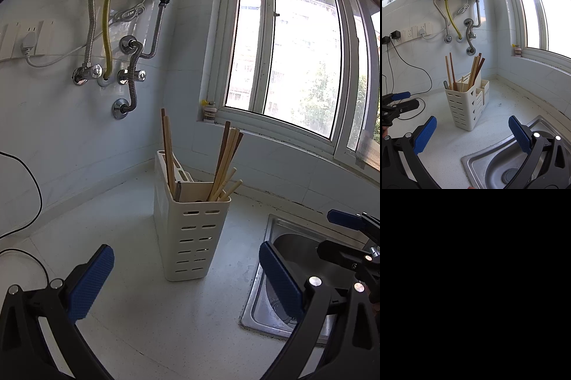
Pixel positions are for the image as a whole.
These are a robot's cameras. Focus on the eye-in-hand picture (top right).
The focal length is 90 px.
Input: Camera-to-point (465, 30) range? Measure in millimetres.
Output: 465
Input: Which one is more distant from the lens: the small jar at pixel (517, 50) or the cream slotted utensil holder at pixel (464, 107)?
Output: small jar
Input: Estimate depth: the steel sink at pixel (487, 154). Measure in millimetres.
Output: 236
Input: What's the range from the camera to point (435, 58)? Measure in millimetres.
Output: 483
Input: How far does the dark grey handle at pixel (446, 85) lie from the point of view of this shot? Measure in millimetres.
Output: 260
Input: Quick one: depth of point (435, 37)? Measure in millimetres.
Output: 418
